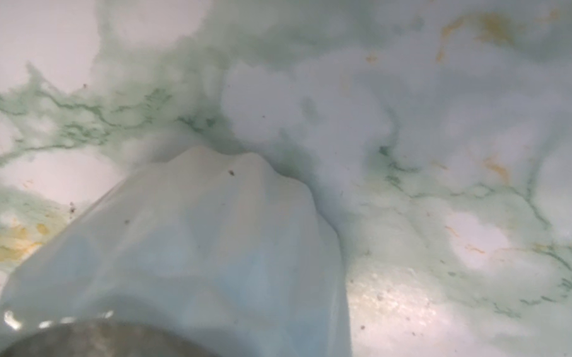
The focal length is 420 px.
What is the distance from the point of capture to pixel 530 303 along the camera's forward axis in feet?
0.482

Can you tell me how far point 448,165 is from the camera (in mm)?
140

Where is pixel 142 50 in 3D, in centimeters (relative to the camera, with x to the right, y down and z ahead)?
(-4.9, -4.2, 14.7)

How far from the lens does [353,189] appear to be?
147 millimetres

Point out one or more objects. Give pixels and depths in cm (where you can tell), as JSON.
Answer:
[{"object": "tabletop", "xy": [557, 115], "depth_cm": 13.0}, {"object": "flower pot", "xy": [198, 249]}]

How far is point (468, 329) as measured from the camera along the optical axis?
0.502ft

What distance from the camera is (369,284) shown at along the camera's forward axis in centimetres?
15.5

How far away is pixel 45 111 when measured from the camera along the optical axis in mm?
159

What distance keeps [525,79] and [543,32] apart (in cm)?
1.4

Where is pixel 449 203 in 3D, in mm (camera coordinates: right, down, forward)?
(56, 8, 143)

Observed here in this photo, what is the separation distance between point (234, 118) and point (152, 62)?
3.4 cm

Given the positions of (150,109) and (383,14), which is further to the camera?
(150,109)

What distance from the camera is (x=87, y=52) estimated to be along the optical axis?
0.151 metres

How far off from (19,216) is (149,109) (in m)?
0.071

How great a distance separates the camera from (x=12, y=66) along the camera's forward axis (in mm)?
157

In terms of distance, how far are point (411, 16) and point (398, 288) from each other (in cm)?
8.8
